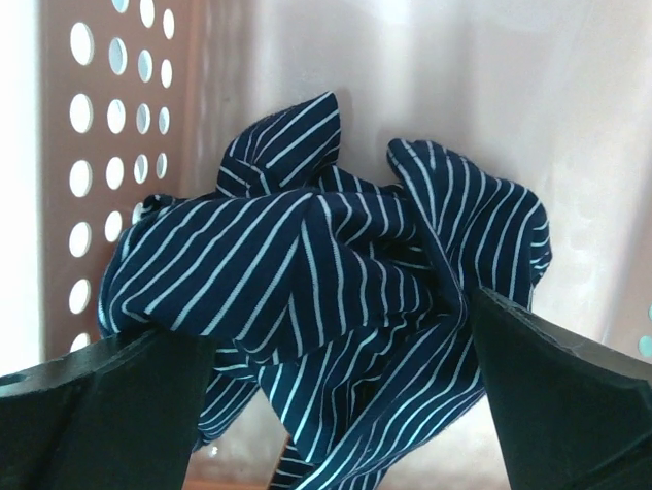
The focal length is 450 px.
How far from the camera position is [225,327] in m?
0.11

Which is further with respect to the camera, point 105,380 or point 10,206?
point 10,206

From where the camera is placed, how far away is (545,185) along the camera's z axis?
0.18 meters

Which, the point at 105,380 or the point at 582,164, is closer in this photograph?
the point at 105,380

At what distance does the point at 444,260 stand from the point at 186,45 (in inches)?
4.41

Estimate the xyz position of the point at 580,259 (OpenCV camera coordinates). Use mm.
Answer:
(108, 6, 183)

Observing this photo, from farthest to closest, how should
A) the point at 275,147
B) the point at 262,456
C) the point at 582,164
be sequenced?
1. the point at 262,456
2. the point at 582,164
3. the point at 275,147

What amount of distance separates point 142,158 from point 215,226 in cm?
3.8

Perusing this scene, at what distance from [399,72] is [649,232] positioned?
0.12 m

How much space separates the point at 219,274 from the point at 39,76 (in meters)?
0.06

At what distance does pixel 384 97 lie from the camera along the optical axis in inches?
6.59

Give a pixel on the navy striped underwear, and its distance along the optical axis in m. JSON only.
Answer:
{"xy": [326, 275], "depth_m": 0.116}

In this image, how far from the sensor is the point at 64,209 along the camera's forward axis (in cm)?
10.2

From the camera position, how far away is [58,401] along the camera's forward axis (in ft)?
0.23

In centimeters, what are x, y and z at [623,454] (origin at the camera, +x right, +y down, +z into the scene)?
(4.6, 3.2, 6.5)

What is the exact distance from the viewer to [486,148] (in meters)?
0.17

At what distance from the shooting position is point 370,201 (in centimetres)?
13.9

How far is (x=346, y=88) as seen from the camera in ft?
0.55
